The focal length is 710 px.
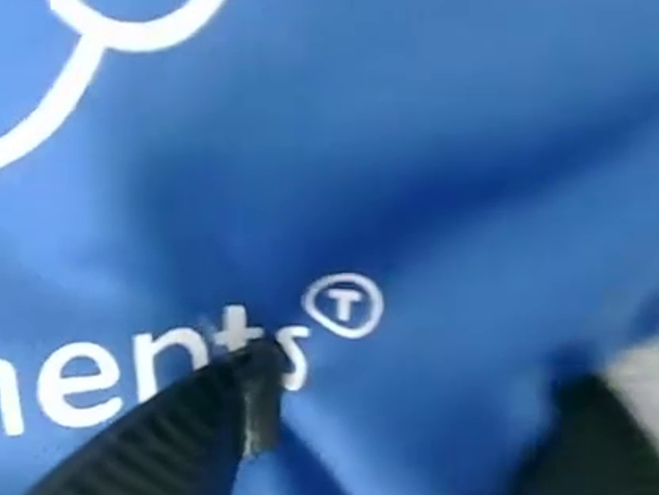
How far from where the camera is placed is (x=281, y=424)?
4.74 inches

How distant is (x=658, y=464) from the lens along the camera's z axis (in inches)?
3.78

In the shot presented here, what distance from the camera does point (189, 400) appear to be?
0.108 m

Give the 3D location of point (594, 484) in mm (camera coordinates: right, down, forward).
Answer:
(34, 31, 94)

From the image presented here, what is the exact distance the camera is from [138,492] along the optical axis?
0.299ft

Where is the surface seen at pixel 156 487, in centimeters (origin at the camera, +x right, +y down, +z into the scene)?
(-2.2, 3.1, 9.2)

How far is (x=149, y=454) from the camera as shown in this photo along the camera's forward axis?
97 mm

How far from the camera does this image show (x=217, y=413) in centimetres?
10.7

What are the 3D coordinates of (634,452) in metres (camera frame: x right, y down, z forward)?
(0.041, 0.028, 0.098)

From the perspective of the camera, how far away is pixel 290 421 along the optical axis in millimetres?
120

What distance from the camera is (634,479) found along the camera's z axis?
94 mm

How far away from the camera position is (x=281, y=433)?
0.121 metres
